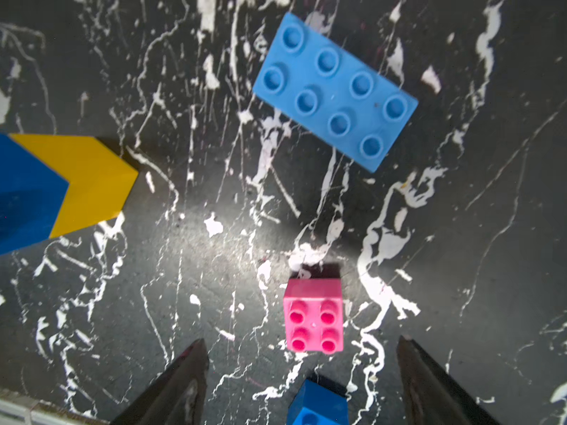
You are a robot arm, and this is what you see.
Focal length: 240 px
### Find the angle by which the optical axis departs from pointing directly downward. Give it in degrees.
18

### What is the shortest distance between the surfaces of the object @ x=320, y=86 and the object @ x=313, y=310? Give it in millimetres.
60

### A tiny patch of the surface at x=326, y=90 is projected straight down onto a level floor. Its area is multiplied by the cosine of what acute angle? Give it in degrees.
1

